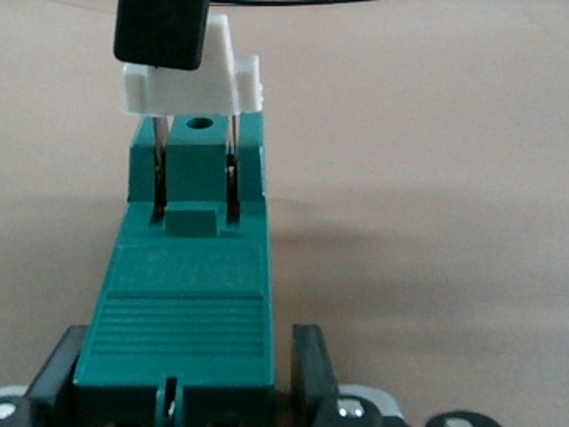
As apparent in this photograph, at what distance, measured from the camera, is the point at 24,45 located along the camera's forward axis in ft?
1.332

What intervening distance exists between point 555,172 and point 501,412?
5.62 inches

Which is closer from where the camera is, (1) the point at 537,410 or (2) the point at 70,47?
(1) the point at 537,410

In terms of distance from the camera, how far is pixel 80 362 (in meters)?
0.134

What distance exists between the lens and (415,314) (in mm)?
193

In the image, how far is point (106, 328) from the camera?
14.1cm

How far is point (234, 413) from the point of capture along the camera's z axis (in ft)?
0.432

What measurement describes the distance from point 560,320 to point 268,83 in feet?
0.714

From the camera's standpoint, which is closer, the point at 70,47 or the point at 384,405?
the point at 384,405

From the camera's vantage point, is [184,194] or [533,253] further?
[533,253]

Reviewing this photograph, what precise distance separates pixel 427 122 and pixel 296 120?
67 mm

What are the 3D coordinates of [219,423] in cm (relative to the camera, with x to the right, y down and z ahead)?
(-1.4, 4.4, 13.3)

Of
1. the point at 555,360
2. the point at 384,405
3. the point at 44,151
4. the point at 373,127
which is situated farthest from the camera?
the point at 373,127

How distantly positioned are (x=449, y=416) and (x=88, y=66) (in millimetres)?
328

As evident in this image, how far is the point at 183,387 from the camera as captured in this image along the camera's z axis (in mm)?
129

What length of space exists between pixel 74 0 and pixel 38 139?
27.8cm

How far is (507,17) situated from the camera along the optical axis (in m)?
0.479

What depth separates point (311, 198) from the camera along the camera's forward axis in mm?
248

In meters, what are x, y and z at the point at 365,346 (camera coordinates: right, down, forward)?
(0.023, 0.038, 0.181)

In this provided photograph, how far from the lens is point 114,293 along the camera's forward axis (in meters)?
0.151

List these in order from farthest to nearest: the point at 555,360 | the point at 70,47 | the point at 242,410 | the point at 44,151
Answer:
1. the point at 70,47
2. the point at 44,151
3. the point at 555,360
4. the point at 242,410

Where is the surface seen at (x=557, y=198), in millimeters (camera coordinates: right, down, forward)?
(110, -7, 252)
